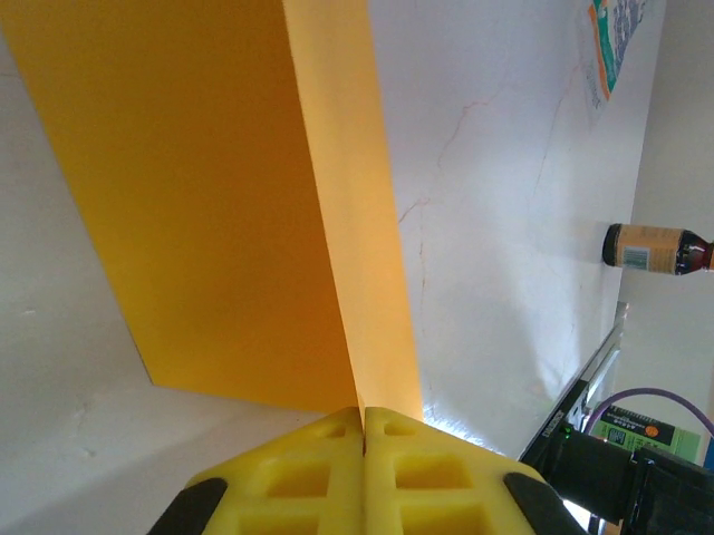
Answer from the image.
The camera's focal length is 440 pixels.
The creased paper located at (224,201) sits 7.2 cm from the camera.
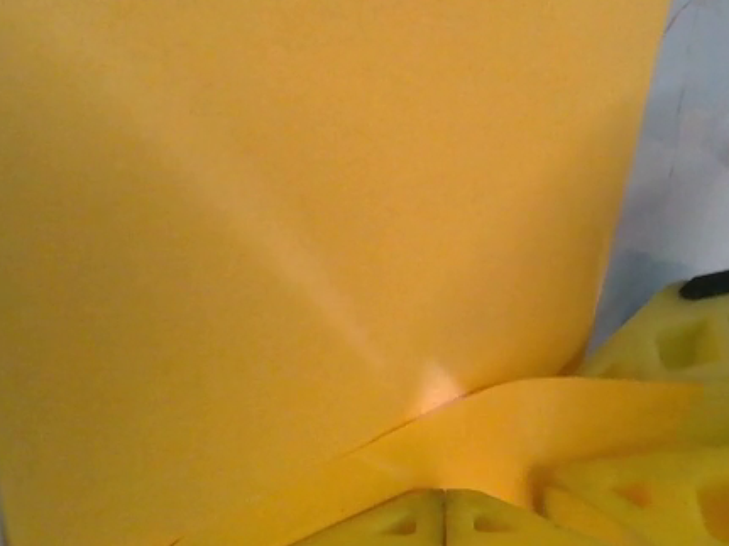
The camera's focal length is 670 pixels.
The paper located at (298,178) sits 6.1 cm from the camera.
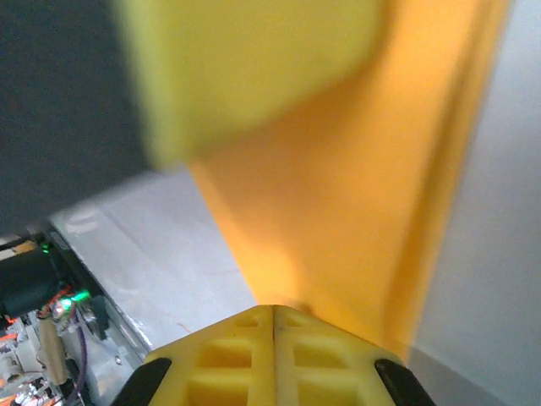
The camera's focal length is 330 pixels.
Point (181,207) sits 13.5 cm from the camera.
